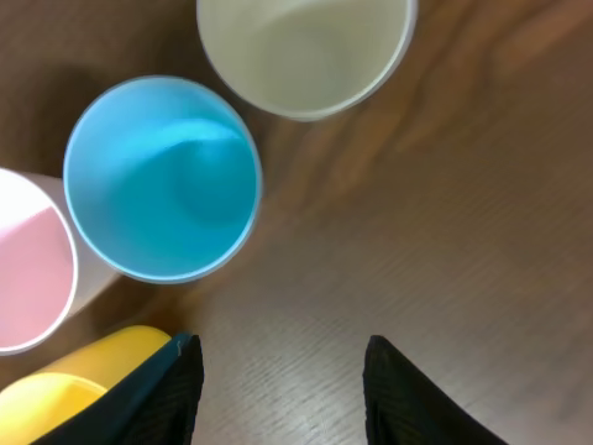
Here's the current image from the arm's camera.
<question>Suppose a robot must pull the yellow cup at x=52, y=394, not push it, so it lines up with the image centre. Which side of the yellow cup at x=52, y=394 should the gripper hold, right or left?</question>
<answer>right</answer>
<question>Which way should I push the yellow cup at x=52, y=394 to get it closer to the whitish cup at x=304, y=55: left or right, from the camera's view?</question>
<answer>right</answer>
